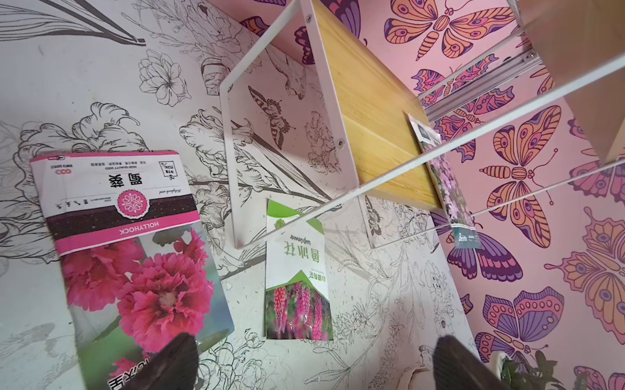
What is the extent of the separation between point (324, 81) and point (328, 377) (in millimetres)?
305

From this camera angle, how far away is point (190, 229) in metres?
0.28

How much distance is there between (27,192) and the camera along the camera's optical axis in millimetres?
203

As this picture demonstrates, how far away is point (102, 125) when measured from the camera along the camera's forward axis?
254 mm

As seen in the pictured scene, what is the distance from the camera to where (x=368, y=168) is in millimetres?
234

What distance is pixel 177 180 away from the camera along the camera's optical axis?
28.4 cm

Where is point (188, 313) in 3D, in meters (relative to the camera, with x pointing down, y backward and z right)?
(0.093, -0.249, -0.104)

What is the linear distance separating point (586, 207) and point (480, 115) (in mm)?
339

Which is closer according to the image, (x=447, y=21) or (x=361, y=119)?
(x=361, y=119)

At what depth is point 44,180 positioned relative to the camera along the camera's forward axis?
20.9 cm

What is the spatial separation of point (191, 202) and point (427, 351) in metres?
0.49

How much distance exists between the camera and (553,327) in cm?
67.5

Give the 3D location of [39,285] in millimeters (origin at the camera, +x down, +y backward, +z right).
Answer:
(54, -192, -175)

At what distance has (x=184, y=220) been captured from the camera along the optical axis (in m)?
0.28

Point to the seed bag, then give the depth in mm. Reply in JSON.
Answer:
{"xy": [447, 183], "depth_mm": 366}

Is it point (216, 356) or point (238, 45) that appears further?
point (238, 45)

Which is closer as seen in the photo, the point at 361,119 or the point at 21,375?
the point at 21,375

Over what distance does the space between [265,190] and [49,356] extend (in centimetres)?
23.6
